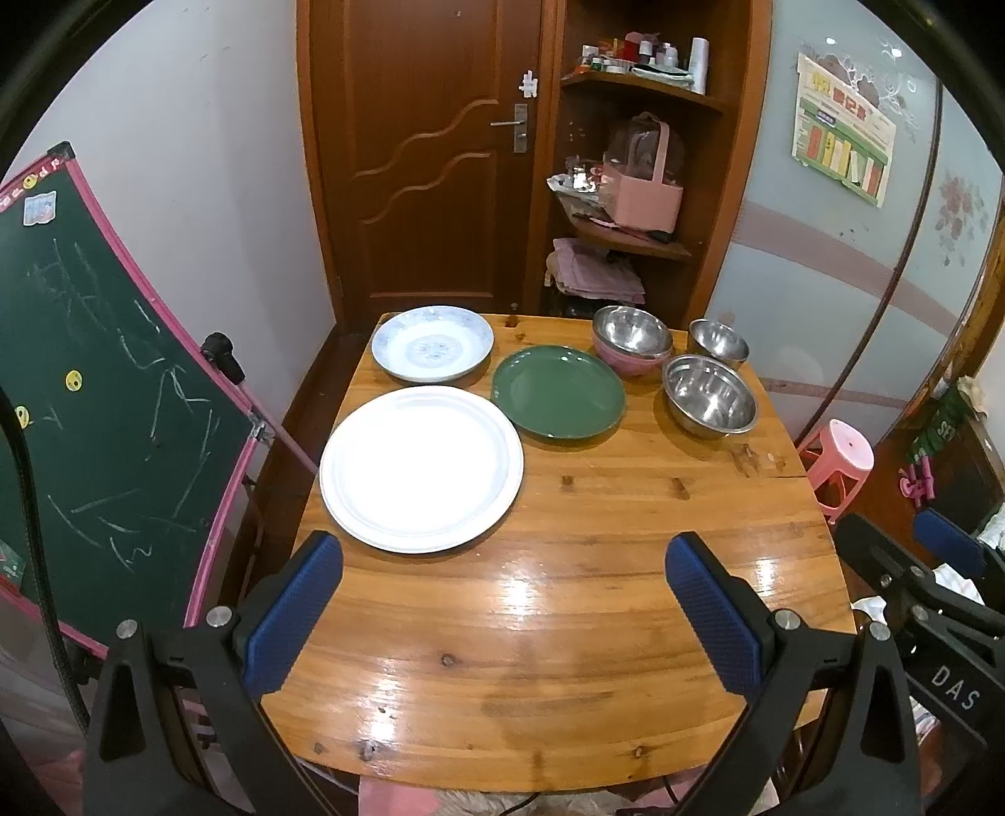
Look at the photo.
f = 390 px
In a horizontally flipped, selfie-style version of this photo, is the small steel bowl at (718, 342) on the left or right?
left

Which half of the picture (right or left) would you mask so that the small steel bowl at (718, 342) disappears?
right

